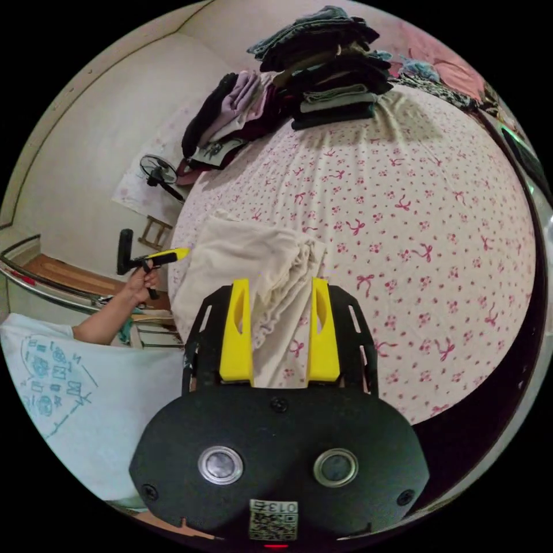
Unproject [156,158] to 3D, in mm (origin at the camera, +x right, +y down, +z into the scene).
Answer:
(-1128, -1127, 969)

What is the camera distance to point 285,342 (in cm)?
21.8

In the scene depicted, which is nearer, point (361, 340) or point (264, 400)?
point (264, 400)

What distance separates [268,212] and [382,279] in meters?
0.25

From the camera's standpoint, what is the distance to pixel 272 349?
0.22 m

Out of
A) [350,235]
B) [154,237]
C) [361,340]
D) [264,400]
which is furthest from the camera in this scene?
[154,237]

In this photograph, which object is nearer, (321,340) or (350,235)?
(321,340)

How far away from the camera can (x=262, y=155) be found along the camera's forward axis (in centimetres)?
41.6

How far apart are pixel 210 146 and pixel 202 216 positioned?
312 mm

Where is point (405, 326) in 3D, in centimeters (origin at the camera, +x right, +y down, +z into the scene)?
(15.0, 5.5, 14.7)

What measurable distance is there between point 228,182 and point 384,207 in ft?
1.61

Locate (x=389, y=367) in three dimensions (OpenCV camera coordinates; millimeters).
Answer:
(132, 103, 145)

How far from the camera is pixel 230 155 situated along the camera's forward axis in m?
0.49

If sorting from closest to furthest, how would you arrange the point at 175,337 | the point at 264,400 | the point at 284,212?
the point at 264,400 → the point at 284,212 → the point at 175,337

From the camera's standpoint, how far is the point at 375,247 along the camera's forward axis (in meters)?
0.19

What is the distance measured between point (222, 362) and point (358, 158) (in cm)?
36.9

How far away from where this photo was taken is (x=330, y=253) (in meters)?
0.23

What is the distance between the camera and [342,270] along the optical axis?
210 millimetres

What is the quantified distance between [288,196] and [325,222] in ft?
0.37

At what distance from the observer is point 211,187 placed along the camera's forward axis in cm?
55.3

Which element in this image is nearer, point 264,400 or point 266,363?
point 264,400

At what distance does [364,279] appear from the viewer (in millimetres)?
191

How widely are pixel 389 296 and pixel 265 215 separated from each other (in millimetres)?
274
